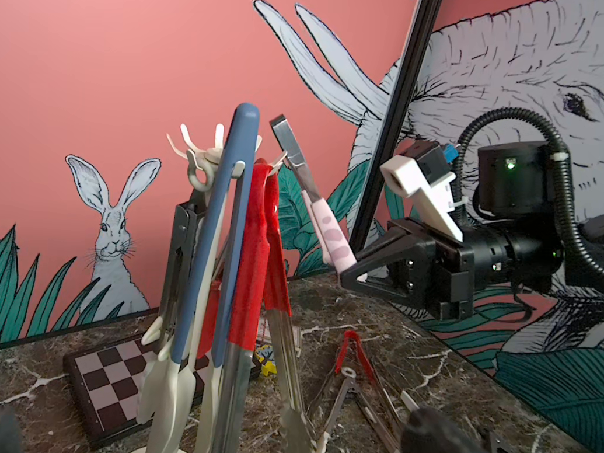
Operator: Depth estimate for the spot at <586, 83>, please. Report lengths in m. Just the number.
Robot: 0.776
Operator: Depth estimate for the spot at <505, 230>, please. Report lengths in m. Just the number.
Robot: 0.434
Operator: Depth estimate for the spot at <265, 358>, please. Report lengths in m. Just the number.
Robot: 0.696
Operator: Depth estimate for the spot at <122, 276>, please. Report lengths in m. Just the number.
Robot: 0.691
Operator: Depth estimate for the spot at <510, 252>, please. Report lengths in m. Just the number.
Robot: 0.428
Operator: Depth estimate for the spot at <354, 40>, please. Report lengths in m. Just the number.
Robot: 0.859
